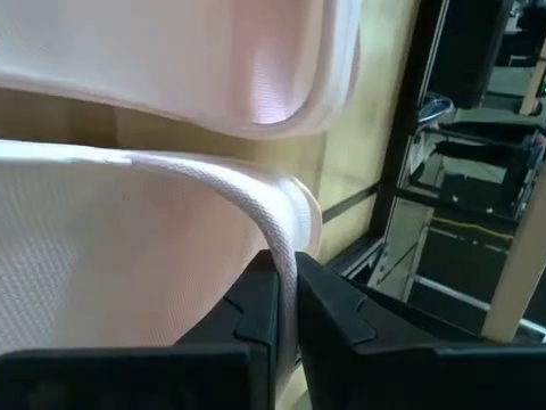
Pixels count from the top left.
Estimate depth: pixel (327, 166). Seen from the camera, pixel (327, 166) lies at a depth of 29.0 centimetres.
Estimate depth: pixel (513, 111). Seen from the camera, pixel (513, 111) lies at a depth of 254.4 centimetres.
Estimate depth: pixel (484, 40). Seen from the camera, pixel (484, 40) lies at a depth of 206.4 centimetres.
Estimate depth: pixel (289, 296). Seen from the camera, pixel (289, 296) lies at a depth of 8.9 centimetres.
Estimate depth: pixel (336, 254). Seen from the camera, pixel (336, 254) lies at a depth of 36.7 centimetres.
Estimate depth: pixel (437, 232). Seen from the camera, pixel (437, 232) lies at a depth of 448.4 centimetres.
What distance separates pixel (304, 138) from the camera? The distance from the camera to pixel (304, 138) comes out to 24.9 centimetres.
